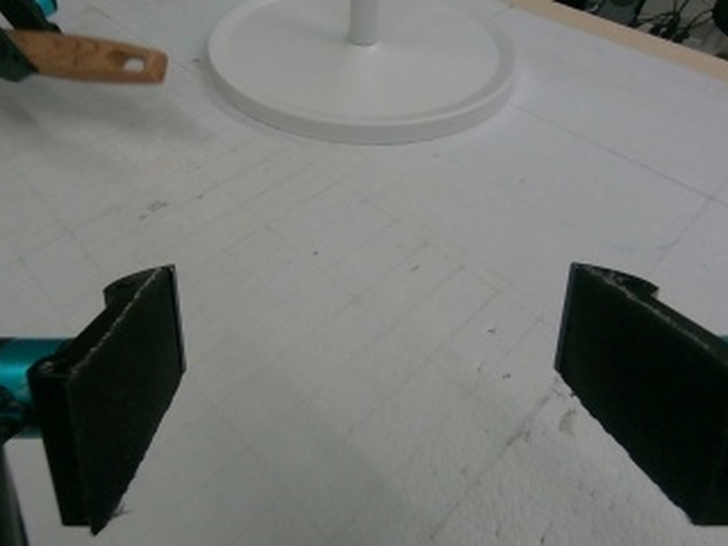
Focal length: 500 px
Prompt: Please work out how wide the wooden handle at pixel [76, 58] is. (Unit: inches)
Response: approx. 0.8 inches

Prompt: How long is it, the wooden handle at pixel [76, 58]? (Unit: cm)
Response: approx. 7.6 centimeters

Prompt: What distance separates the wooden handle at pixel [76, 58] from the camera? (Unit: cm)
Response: approx. 25.5 centimeters

